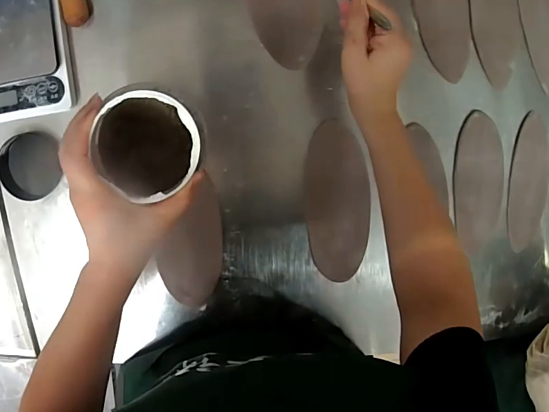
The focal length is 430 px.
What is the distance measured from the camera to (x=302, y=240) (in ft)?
1.810

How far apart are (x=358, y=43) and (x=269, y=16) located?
6.04 inches

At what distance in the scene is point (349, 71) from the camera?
373 mm

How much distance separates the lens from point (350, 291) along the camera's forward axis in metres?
0.575

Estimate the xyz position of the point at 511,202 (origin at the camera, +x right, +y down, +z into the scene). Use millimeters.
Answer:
(363, -15, 567)

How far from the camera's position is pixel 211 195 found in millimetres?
520

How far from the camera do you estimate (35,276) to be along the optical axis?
0.523 m

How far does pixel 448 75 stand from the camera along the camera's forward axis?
509mm

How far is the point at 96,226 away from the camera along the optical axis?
0.304 m

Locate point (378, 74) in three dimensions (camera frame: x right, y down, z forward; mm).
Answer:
(100, -116, 366)

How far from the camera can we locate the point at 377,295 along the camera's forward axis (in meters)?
0.589

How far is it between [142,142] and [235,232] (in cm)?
20.7

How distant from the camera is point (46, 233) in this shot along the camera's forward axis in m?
0.515

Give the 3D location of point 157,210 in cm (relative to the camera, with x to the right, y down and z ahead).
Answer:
(-8.9, 0.3, 31.7)
